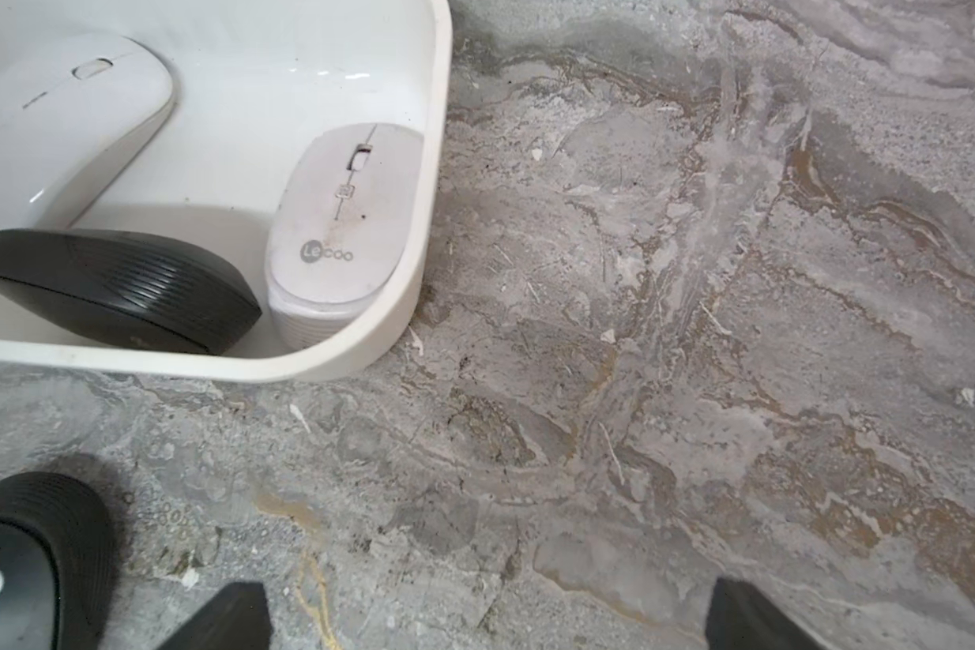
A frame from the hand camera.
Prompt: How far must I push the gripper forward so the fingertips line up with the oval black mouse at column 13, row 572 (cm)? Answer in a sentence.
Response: The along-axis distance from the fingertips to the oval black mouse at column 13, row 572 works out to 5.7 cm.

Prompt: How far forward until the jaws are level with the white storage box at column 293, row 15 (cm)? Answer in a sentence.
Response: The approach-axis offset between the TCP and the white storage box is 19.5 cm.

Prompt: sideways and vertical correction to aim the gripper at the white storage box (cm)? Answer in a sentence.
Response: The in-plane displacement between the gripper axis and the white storage box amounts to 8.8 cm to the left and 9.1 cm up.

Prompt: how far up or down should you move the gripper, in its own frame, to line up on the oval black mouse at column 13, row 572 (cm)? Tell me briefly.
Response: Move the gripper 6.4 cm down.

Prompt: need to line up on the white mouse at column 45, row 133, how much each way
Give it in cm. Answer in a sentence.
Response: In the wrist camera view, aligning the jaws with the white mouse at column 45, row 133 takes a move of 19.0 cm to the left and 4.9 cm up.

